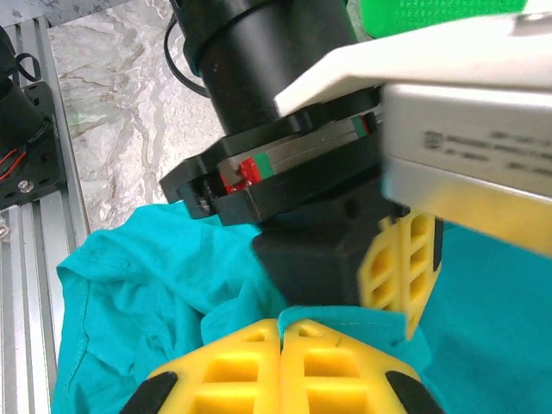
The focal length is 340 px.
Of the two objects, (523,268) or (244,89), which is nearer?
(244,89)

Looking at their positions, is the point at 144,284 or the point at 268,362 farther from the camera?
the point at 144,284

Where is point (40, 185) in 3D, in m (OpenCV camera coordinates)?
(-0.245, -0.022, 0.344)

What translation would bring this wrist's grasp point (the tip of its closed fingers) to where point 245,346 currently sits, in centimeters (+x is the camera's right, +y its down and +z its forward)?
(-0.8, -0.5, -1.9)

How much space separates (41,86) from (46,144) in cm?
12.2

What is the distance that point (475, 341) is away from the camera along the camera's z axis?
8.48 inches

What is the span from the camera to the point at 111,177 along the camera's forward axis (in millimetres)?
353

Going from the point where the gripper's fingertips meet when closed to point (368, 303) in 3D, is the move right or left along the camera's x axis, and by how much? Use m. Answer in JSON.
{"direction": "right", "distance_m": 0.028}

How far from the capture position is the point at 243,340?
7.7 cm

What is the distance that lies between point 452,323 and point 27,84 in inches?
22.54

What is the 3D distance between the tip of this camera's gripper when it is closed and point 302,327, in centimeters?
1.2

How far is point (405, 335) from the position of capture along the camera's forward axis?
0.411 feet

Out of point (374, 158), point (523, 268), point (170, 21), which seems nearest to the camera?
point (374, 158)

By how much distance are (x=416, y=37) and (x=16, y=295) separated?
357mm

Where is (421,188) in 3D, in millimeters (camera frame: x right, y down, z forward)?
(31, -4, 73)

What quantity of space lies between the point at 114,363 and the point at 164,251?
0.087m

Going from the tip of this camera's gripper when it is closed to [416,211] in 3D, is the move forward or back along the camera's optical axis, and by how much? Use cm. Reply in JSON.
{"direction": "forward", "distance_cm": 1.9}

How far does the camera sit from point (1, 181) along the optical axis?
35.3 cm

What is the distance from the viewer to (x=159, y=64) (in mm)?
455

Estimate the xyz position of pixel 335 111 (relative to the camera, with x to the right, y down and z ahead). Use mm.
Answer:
(17, -28, 98)

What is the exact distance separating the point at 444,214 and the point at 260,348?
49mm

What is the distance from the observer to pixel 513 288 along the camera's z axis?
0.236 meters

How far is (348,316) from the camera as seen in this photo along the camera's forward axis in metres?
0.098

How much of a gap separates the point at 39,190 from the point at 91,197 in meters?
0.055

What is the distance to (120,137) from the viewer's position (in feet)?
1.261

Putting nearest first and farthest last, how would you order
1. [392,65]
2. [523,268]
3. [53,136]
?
[392,65]
[523,268]
[53,136]

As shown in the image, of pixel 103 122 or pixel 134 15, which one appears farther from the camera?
pixel 134 15
